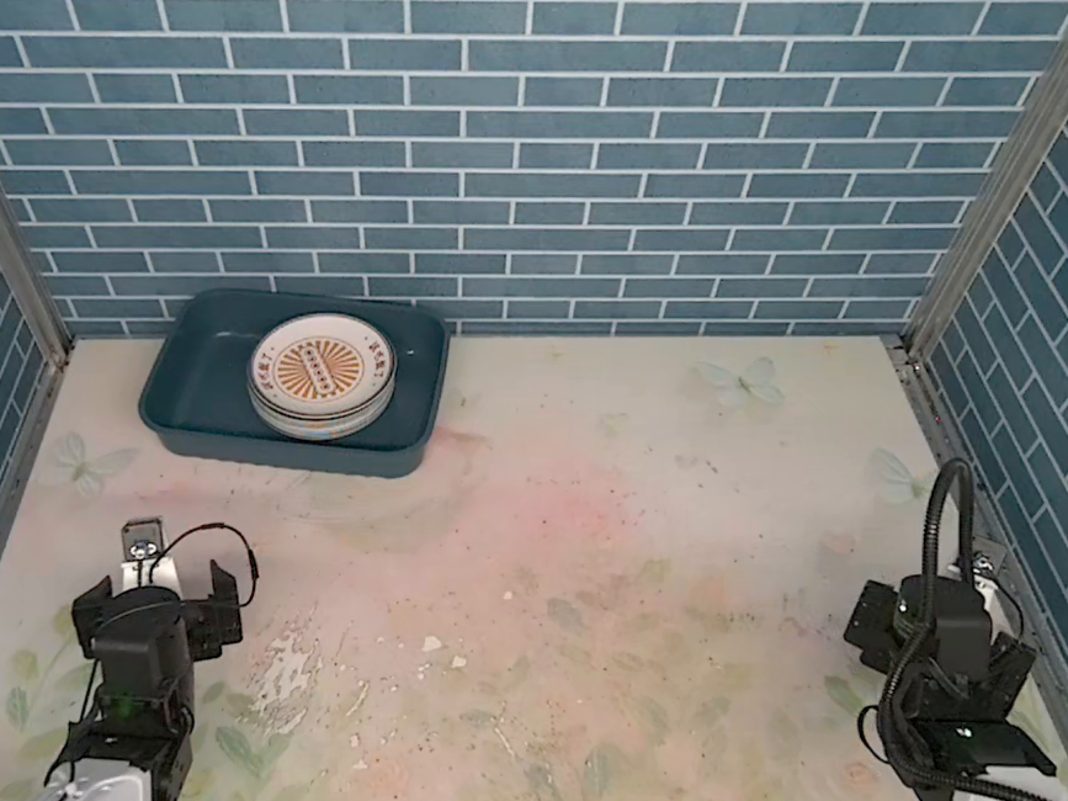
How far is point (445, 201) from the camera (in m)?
1.114
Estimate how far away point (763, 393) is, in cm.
120.0
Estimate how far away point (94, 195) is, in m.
1.113
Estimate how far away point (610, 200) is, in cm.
111.1
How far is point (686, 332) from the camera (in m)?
1.300
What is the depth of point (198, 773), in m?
0.874
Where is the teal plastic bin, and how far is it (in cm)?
(200, 412), 116.3 cm
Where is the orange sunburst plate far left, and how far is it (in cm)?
(317, 375), 113.0 cm
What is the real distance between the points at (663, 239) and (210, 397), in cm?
61.6
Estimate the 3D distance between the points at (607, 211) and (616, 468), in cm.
32.0
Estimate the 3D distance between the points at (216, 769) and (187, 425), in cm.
43.8
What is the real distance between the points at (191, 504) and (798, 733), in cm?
71.1
